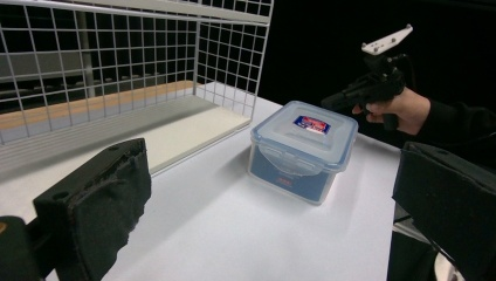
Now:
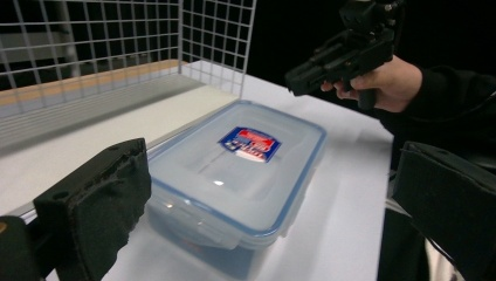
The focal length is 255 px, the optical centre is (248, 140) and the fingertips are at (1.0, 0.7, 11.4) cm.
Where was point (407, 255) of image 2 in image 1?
[418, 276]
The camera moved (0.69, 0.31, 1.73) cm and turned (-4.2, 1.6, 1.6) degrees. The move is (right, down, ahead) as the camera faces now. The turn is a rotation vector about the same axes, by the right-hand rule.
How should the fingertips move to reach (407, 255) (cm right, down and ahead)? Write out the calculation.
Same point in image 1: (418, 276)
Lens distortion: small
With the camera's turn undone = (418, 276) rotated by (4.2, -1.6, -1.6) degrees = (406, 246)
Disparity in y = 246 - 255 = -9 px, too small to triangulate
Depth by eye ~ 24.0 cm
Right of the camera ~ 15.2 cm
Down from the camera ~ 11.0 cm
Offset = (right, down, depth) - fingertips = (15.2, 11.0, 24.0) - (1.0, 0.7, 11.4) = (14.2, 10.3, 12.6) cm
Is that point where the fingertips would close? no
